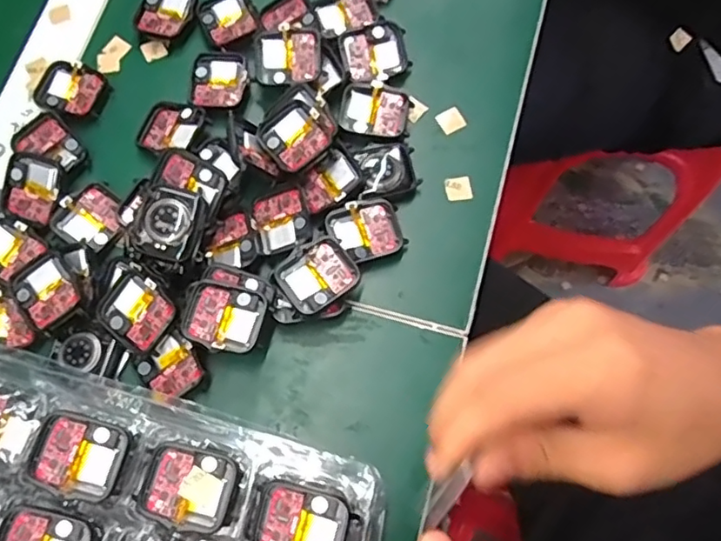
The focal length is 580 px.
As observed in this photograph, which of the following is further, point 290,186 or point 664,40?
point 664,40

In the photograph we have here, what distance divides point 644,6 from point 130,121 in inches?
20.59

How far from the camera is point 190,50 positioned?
40.4cm

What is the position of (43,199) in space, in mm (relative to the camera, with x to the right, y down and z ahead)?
(-199, -43, 351)

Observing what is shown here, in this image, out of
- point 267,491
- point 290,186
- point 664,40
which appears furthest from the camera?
point 664,40

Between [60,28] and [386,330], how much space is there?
0.314 m

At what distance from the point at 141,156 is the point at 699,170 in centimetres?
93.5

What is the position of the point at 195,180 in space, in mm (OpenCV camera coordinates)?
(-98, -52, 339)

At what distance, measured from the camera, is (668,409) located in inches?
8.61

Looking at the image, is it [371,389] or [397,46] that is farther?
[397,46]

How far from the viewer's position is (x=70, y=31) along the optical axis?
407 mm

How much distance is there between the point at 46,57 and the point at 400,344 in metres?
0.312

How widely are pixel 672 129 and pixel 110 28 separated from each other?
53.8cm

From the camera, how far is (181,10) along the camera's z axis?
0.412 meters

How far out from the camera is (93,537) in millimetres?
255

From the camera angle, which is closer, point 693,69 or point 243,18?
point 243,18

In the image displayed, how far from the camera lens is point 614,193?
1.267 metres

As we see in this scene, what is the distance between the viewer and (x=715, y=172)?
1.007 metres

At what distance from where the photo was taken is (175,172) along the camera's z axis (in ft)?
1.113

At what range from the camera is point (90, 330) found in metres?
0.321

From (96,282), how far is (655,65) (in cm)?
55.3

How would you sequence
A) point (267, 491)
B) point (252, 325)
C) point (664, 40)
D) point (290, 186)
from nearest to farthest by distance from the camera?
point (267, 491) < point (252, 325) < point (290, 186) < point (664, 40)

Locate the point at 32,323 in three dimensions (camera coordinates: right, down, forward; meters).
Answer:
(-0.191, 0.031, 0.318)
